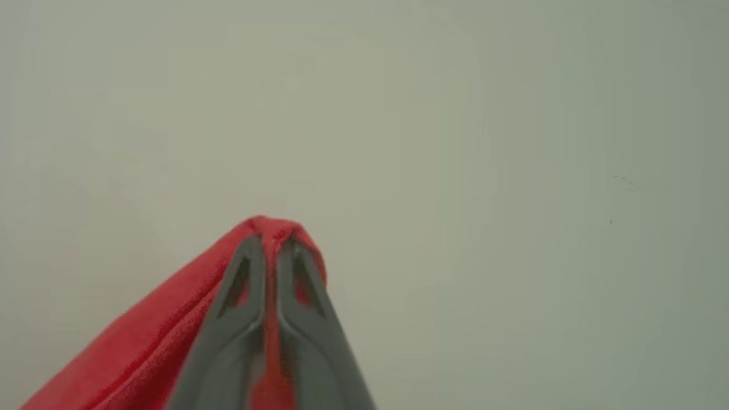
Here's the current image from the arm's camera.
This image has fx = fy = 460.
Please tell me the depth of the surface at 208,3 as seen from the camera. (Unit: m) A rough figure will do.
0.29 m

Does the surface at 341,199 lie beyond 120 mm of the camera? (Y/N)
Y

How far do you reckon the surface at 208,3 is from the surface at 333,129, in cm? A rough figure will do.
12 cm

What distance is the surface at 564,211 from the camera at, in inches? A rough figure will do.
11 in

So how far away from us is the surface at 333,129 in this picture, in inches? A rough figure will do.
11 in

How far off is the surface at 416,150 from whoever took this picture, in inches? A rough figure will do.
11 in

